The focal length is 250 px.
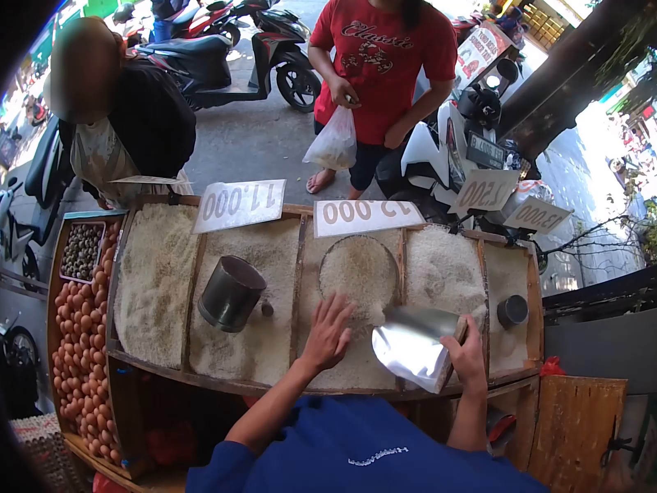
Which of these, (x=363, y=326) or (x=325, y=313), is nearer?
(x=325, y=313)

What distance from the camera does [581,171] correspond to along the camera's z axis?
2.391 meters

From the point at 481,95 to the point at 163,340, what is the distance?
1.407 m

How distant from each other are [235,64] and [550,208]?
2884 mm

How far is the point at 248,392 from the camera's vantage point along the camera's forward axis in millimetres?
531

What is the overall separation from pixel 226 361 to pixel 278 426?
12.55 inches

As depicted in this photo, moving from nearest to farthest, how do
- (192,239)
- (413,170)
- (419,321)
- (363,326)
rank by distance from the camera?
(419,321), (363,326), (192,239), (413,170)

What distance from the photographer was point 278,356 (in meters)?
0.609

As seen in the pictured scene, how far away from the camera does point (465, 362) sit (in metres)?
0.324

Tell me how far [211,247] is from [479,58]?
7.084 feet

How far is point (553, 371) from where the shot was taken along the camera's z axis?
52.1cm

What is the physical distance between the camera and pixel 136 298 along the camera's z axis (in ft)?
1.823

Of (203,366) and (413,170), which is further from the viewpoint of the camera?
(413,170)

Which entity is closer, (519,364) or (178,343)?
(178,343)

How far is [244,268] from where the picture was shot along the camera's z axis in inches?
24.77

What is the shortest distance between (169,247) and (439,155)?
3.553ft

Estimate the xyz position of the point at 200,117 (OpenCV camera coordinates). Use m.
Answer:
(-1.133, -1.110, 1.779)

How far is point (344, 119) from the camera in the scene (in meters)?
0.770

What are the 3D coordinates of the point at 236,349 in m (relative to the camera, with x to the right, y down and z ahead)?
(-0.258, 0.274, 0.618)

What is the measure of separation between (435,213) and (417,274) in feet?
2.512

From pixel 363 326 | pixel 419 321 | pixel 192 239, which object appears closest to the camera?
pixel 419 321

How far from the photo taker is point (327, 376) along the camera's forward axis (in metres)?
0.629

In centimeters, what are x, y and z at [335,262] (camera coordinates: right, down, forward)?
(1.6, 3.7, 56.3)
